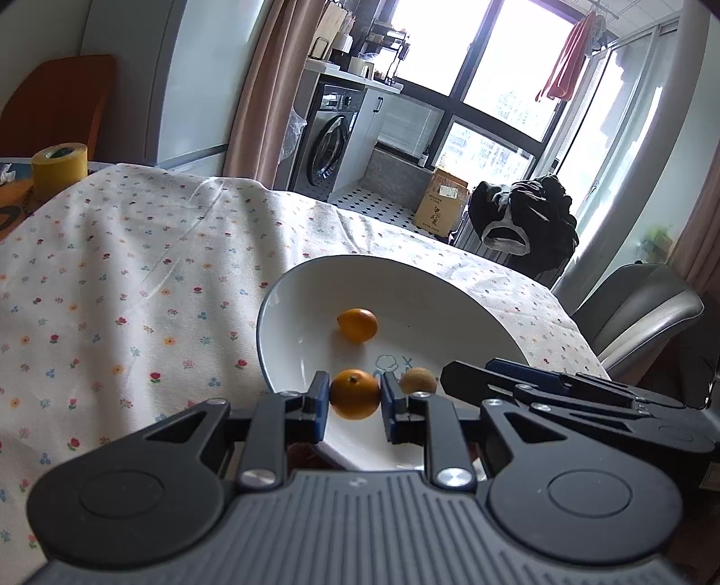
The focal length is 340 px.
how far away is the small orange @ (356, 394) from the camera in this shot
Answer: 13.2 centimeters
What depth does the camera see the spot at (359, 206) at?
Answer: 232.9 centimeters
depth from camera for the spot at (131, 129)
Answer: 65.6 centimeters
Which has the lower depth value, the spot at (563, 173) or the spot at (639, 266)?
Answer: the spot at (639, 266)
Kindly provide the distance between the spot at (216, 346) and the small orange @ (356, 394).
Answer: 11.7 centimeters
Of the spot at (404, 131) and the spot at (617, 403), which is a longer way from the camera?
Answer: the spot at (404, 131)
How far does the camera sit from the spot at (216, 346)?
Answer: 20.5 centimeters
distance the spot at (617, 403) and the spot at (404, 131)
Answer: 273.9 centimeters
